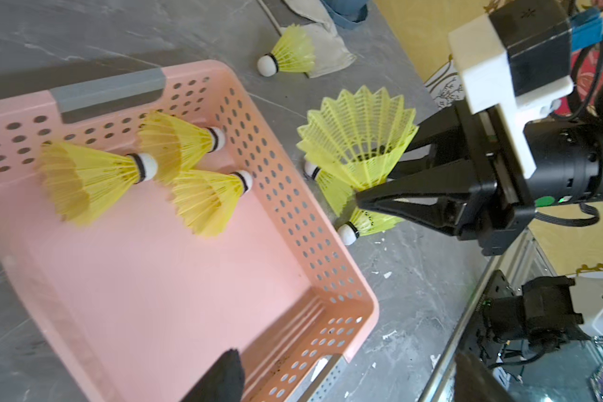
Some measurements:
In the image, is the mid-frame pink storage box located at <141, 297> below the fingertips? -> No.
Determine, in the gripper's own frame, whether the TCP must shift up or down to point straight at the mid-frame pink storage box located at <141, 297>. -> Down.
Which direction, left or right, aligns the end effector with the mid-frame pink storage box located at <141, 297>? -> Left.
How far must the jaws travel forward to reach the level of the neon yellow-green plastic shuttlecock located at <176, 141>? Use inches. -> 8.6 inches.
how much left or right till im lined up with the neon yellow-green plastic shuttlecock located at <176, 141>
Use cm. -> 15.5 centimeters to the left.
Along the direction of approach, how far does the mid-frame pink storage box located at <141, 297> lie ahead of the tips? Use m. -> 0.145 meters.
